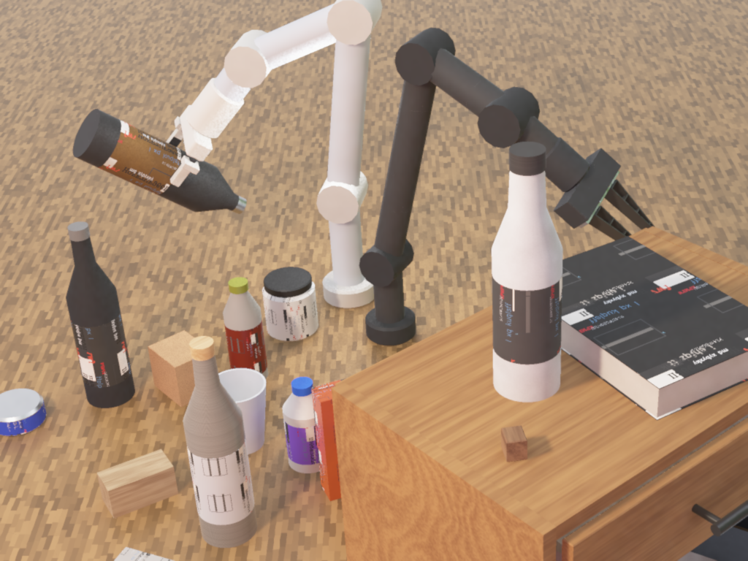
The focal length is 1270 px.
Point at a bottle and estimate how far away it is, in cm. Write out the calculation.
Position in the image: (218, 454)
Edges: (187, 445), (245, 437)
Span in pixels = sqrt((245 - 187)**2 + (445 - 437)**2) = 59 px
Physical span ~ 7.4 cm
Depth = focal length * physical span / span in pixels = 1270 * 7.4 / 59 = 159.3 cm
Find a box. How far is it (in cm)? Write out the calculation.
Position in the image: (173, 367)
Edges: (171, 336), (171, 398)
Span in pixels = 398 - 336 = 62 px
Physical span ~ 9.8 cm
Depth = focal length * physical span / span in pixels = 1270 * 9.8 / 62 = 200.7 cm
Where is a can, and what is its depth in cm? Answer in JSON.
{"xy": [20, 412], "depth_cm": 192.8}
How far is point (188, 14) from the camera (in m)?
3.641
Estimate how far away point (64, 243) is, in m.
2.469
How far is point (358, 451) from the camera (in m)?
1.164
